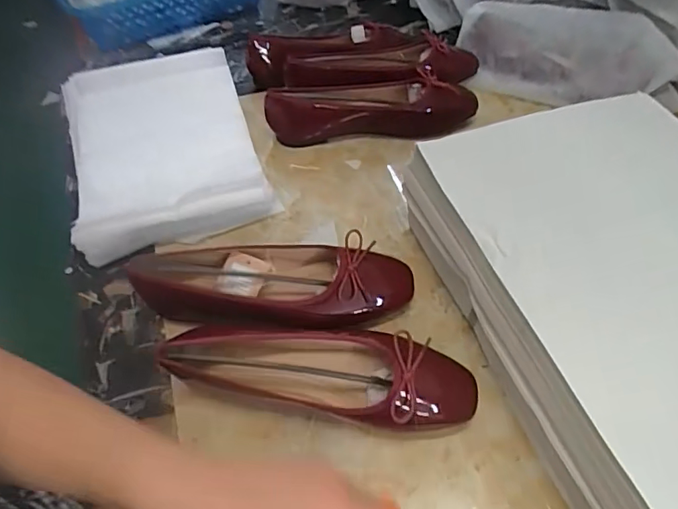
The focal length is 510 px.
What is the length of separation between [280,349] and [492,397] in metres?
0.192

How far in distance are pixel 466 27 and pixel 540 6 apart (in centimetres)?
9.8

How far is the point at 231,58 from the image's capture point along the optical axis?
2.551ft

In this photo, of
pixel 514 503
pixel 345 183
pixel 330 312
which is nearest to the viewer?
pixel 514 503

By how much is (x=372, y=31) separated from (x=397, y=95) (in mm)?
175

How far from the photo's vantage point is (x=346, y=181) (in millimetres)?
622

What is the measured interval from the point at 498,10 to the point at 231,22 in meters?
0.424

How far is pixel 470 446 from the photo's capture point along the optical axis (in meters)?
0.426

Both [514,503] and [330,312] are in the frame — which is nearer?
[514,503]

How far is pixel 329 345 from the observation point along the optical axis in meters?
0.453

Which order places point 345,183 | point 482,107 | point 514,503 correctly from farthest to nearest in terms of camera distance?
point 482,107, point 345,183, point 514,503

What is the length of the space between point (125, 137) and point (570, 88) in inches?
22.01

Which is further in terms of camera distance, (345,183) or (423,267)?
(345,183)

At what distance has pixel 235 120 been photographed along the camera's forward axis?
0.637m

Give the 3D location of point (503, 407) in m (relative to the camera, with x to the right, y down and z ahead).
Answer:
(0.143, 0.133, 0.444)

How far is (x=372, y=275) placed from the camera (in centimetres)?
49.1

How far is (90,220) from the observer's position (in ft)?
1.677

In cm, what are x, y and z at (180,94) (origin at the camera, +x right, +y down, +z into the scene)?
(-19.6, -19.8, 63.4)

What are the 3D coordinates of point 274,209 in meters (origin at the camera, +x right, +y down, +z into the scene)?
(-0.072, -0.050, 0.568)

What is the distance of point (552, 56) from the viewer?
2.167ft

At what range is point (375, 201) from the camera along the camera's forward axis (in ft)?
1.998

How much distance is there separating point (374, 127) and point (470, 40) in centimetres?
20.7
